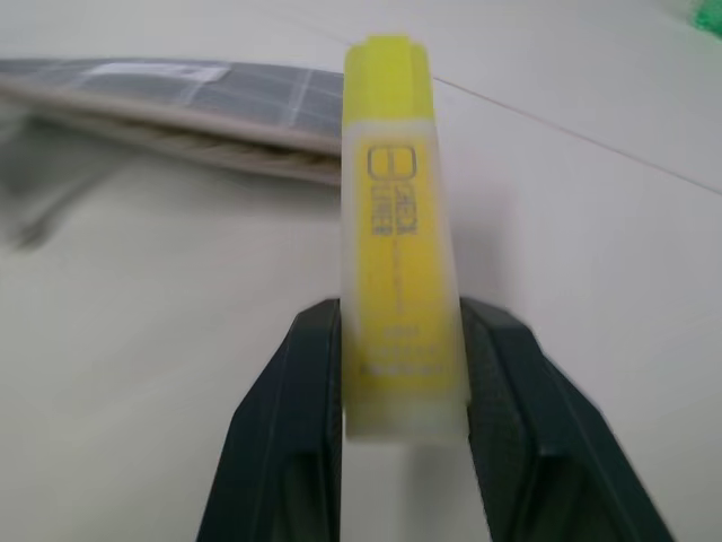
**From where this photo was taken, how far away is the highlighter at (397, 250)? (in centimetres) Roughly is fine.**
9 cm.

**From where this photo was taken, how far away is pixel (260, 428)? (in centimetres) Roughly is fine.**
6 cm.

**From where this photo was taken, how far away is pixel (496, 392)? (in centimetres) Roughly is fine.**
7 cm.

